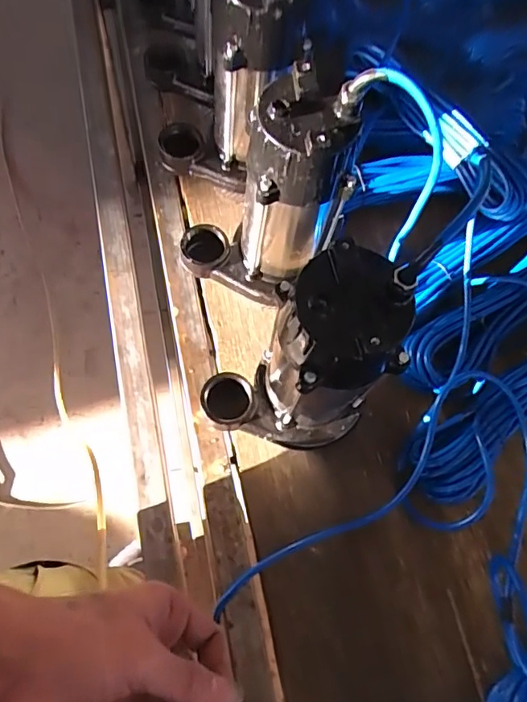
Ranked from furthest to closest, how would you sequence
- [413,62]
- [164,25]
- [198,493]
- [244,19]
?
[198,493]
[413,62]
[164,25]
[244,19]

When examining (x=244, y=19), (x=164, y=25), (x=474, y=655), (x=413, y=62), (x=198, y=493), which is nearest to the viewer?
(x=244, y=19)

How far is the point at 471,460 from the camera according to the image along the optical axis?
54.6 centimetres

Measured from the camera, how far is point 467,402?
595 mm

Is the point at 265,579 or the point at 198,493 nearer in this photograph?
the point at 265,579

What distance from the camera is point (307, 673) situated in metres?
0.508

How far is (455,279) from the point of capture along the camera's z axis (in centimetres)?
62.8

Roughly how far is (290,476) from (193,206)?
14.89 inches

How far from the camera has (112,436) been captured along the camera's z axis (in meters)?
1.334

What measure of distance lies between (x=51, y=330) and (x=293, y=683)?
120.5 cm

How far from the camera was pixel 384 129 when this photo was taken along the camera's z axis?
2.357 feet

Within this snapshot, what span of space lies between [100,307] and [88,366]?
19.4 centimetres

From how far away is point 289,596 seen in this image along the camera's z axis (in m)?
0.524

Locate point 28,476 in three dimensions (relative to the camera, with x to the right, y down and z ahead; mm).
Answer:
(-602, 322, 1311)

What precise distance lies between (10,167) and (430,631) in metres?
1.648

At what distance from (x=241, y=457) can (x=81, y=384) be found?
91.7cm

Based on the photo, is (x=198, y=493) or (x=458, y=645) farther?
(x=198, y=493)

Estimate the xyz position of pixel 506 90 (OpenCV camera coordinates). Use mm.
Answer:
(354, -379, 747)

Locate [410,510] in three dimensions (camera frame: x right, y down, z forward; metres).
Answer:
(0.159, 0.172, 0.553)

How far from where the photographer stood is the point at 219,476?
55.7 cm

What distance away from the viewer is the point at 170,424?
52.25 inches

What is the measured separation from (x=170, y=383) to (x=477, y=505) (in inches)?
35.47

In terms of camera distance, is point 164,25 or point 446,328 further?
point 164,25
